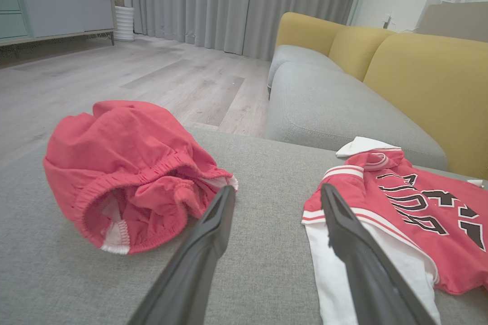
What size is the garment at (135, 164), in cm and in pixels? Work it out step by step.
Physical span: about 13.3 cm
Edge pixels: (68, 218), (182, 127)
Span in pixels = sqrt((182 - 68)^2 + (218 - 127)^2) = 146 px
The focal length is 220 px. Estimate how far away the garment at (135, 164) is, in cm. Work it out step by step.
Distance = focal length * physical span / span in pixels = 220 * 13.3 / 146 = 20.0 cm
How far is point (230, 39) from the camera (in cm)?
329.5
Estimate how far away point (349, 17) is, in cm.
305.9
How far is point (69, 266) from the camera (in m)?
0.171
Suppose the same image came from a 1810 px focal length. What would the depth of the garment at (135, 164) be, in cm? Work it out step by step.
Distance = focal length * physical span / span in pixels = 1810 * 13.3 / 146 = 164.9 cm
